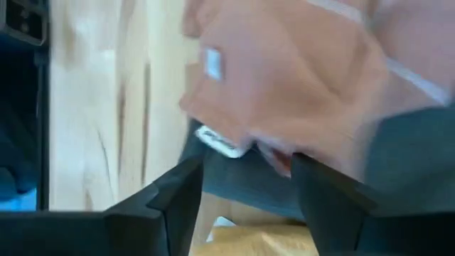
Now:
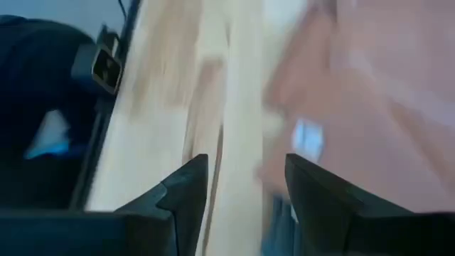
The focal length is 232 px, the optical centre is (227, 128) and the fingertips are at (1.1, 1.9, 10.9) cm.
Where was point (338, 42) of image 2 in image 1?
out of view
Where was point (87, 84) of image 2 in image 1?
[7, 40]
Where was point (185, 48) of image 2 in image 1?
out of view
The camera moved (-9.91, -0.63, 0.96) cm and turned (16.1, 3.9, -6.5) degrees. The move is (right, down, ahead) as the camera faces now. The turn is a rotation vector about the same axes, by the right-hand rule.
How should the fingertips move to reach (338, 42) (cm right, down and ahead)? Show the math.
Match in image 1: out of view, so can't triangulate
Depth ≈ 27.9 cm
Right of the camera ≈ 13.5 cm
Down from the camera ≈ -10.5 cm
From the fingertips = (right, down, depth) − fingertips = (13.5, -10.5, 27.9) − (1.1, 1.9, 10.9) = (12.4, -12.4, 17.0) cm
Between the fingers? no
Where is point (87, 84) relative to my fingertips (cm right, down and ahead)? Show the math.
Match in image 1: (7, 40)
Lens distortion: small
Without the rotation = (7, 40) rotated by (-16.1, -3.9, 6.5) degrees = (2, 81)
Shift in x = 2 − 87 = -85 px
Pixels from centre = 2 − 227 = -225 px
Depth = (focal length × move right − pixels from centre × move ahead) ÷ shift = (232 × (-9.91) − (-225) × 0.96) ÷ (-85) = (-2299.12 − (-216)) ÷ (-85) = -2083.12 ÷ (-85) = 24.5 cm
Right of the camera ≈ -15.1 cm
Down from the camera ≈ -4.7 cm
From the fingertips = (right, down, depth) − fingertips = (-15.1, -4.7, 24.5) − (1.1, 1.9, 10.9) = (-16.2, -6.6, 13.6) cm
Between the fingers? no
